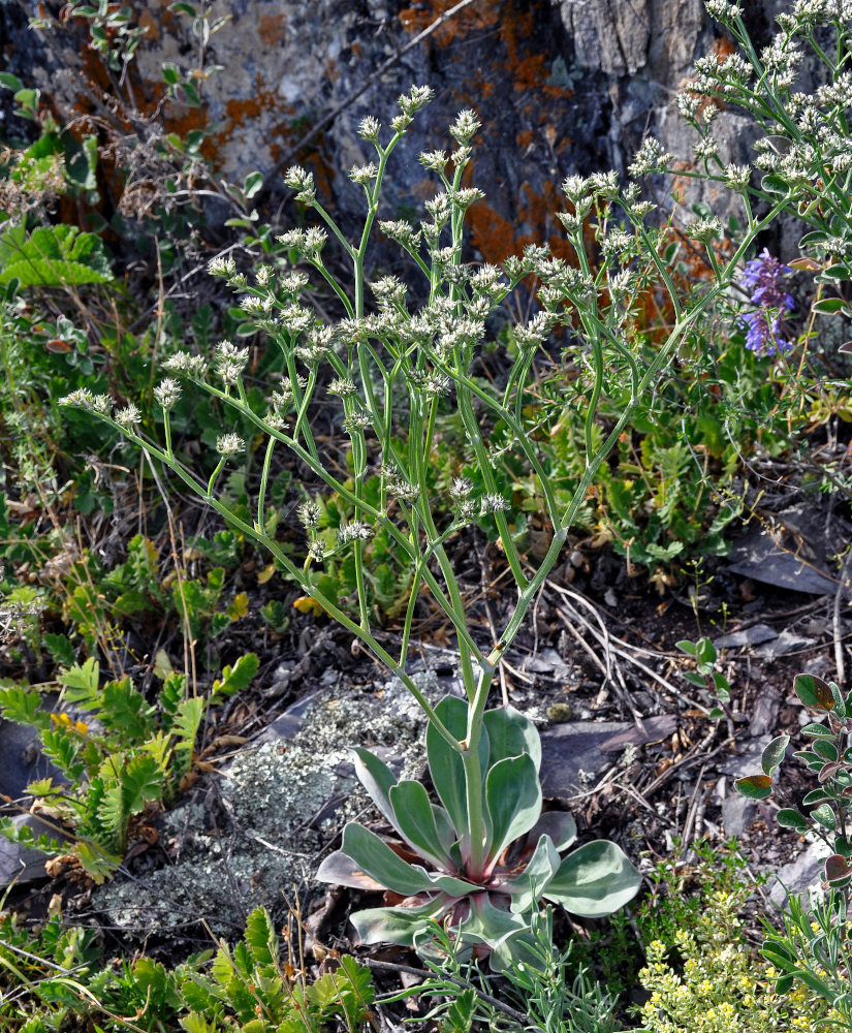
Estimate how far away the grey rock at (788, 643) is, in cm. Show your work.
Endpoints: (753, 653), (815, 642)
Physical size ≈ 18.8 cm
Size in pixels = √((815 − 753)² + (653 − 642)²) = 63 px
Focal length ≈ 920 px
Distance = focal length × physical size / size in pixels = 920 × 18.8 / 63 = 274.5 cm
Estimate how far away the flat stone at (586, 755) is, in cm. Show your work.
Endpoints: (541, 733), (627, 733)
Physical size ≈ 25.2 cm
Size in pixels = 627 − 541 = 86 px
Distance = focal length × physical size / size in pixels = 920 × 25.2 / 86 = 269.6 cm
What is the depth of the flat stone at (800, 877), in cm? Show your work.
Endpoints: (770, 899), (831, 852)
Physical size ≈ 19.0 cm
Size in pixels = √((831 − 770)² + (899 − 852)²) = 77 px
Distance = focal length × physical size / size in pixels = 920 × 19.0 / 77 = 227.0 cm
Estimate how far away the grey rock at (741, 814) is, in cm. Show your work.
Endpoints: (736, 791), (737, 837)
Physical size ≈ 12.2 cm
Size in pixels = √((737 − 736)² + (837 − 791)²) = 46 px
Distance = focal length × physical size / size in pixels = 920 × 12.2 / 46 = 244.0 cm
